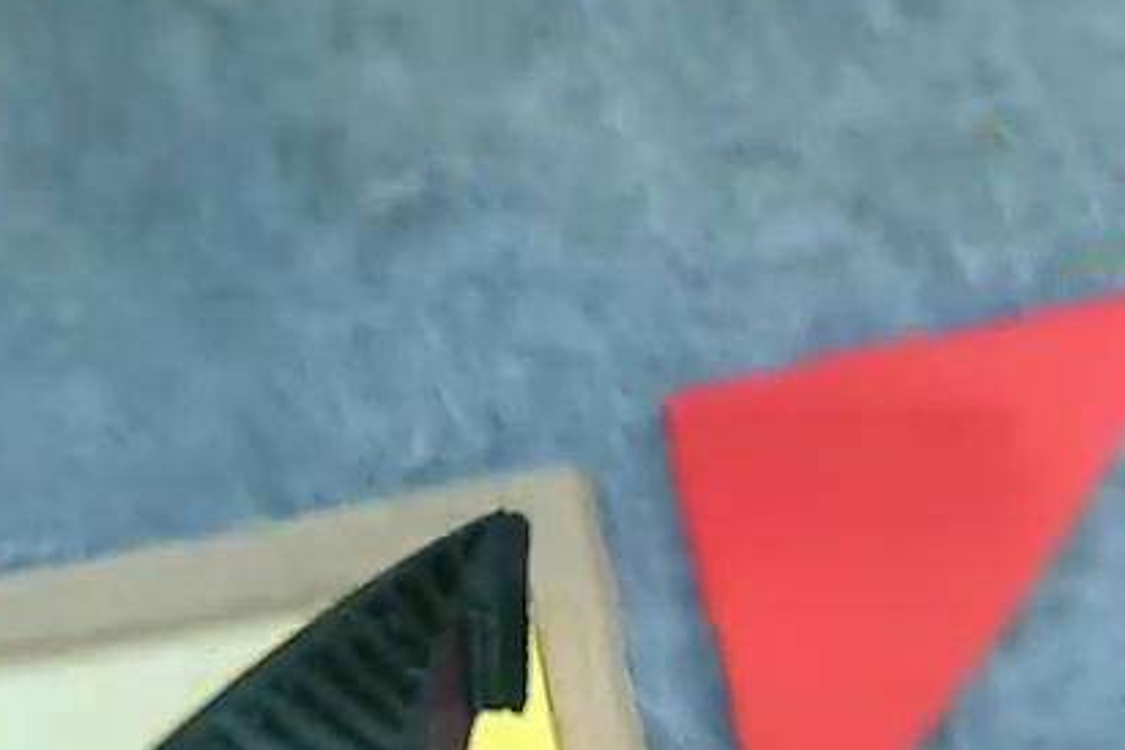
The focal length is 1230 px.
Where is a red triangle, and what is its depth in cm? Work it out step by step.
Location: (907, 485)
Edge pixels: (691, 388), (1015, 608)
Apparent span = √((1015 - 691)² + (608 - 388)²) = 392 px
Actual span ≈ 5.0 cm
Distance from the camera = focal length · actual span / apparent span = 1230 · 5.0 / 392 = 15.7 cm
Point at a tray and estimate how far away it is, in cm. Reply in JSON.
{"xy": [220, 578], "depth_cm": 17.7}
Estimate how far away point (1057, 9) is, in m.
0.157
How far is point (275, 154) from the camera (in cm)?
18.4
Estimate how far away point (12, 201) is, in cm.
19.5
